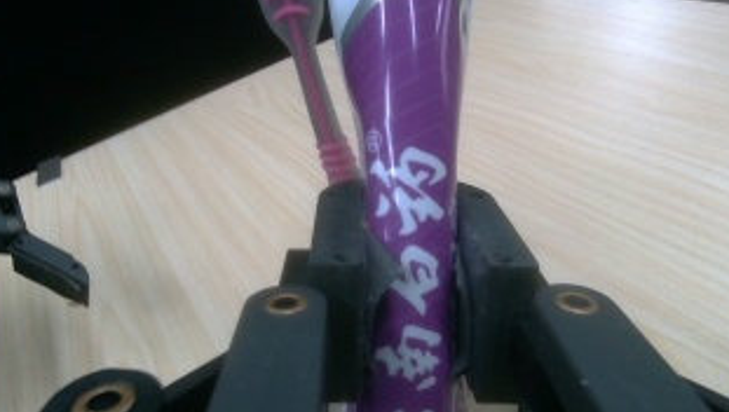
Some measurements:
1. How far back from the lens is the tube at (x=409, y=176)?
Close to 8.4 centimeters.
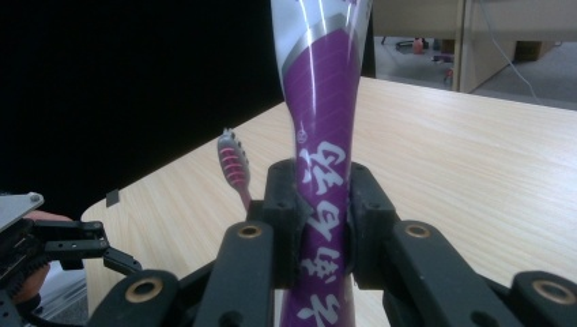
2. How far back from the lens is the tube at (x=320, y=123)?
Close to 8.3 centimeters.
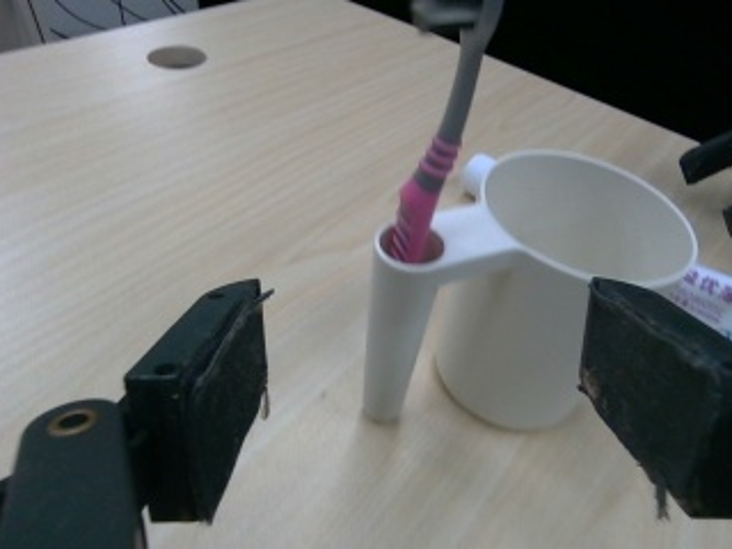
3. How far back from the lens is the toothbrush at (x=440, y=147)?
Close to 13.0 centimeters.
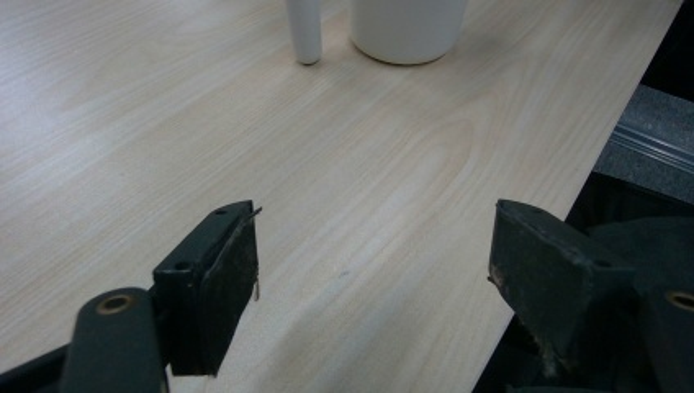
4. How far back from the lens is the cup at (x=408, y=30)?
Close to 19.9 centimeters.
